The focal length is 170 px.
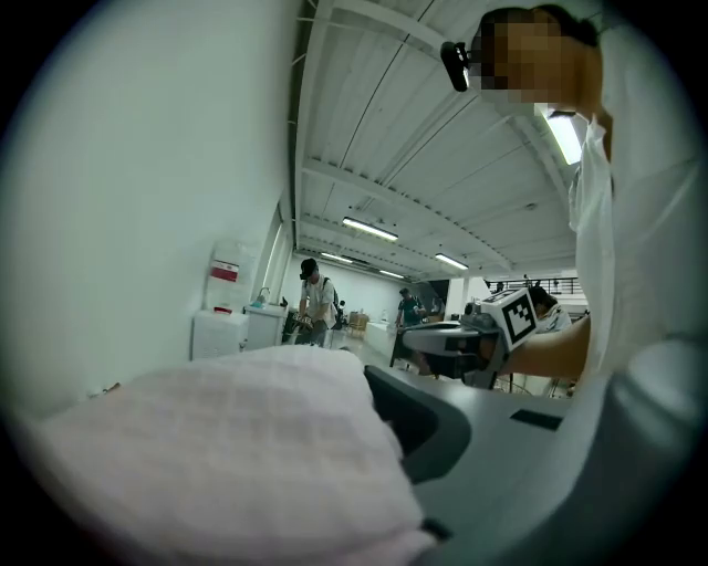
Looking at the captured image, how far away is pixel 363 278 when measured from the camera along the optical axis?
5066 mm

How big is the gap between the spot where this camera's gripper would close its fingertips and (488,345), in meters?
0.169

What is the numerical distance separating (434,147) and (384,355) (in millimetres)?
3887

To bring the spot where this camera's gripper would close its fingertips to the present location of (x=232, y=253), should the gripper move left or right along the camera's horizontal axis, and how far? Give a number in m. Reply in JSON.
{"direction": "left", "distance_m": 0.730}

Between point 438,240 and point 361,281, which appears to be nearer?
point 438,240

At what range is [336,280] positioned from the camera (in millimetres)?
4859

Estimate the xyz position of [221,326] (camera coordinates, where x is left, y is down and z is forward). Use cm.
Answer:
(75.5, 23.4, 79.3)

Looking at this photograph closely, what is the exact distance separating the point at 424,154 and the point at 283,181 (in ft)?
6.193

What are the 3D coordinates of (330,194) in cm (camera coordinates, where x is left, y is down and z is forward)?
(43.7, -168.9, 281.2)

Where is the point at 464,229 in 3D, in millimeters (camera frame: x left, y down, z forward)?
(-2200, -1135, 2893)

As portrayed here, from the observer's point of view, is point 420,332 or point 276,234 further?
point 276,234

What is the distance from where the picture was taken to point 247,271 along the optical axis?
0.936 m

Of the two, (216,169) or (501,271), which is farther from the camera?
(501,271)

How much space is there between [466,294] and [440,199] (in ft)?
12.369

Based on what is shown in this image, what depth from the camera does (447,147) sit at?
138.5 cm

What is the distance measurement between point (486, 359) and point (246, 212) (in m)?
1.644

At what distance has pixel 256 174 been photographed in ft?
3.646

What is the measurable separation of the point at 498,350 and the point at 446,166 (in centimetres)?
237.1

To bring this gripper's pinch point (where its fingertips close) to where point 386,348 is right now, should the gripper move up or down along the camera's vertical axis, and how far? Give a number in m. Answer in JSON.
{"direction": "down", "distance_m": 1.375}

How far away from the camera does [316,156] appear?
6.372 ft

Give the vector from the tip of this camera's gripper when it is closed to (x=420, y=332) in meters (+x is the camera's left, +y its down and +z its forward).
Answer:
(-0.078, 0.007, 0.093)

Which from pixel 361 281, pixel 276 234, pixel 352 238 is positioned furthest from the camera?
pixel 361 281

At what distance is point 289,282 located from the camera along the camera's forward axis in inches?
186.43

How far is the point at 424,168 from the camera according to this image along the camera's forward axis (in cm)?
179.7

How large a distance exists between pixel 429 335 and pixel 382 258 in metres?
5.020

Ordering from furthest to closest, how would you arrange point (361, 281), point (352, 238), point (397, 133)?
point (361, 281)
point (352, 238)
point (397, 133)

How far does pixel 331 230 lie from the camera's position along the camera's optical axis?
402.1cm
